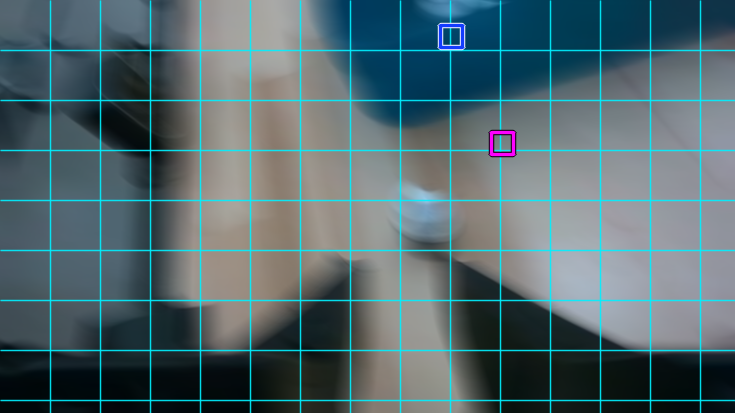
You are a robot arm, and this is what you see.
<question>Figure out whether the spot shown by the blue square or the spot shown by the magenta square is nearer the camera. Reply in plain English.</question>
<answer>The spot shown by the blue square, by the look of it.</answer>
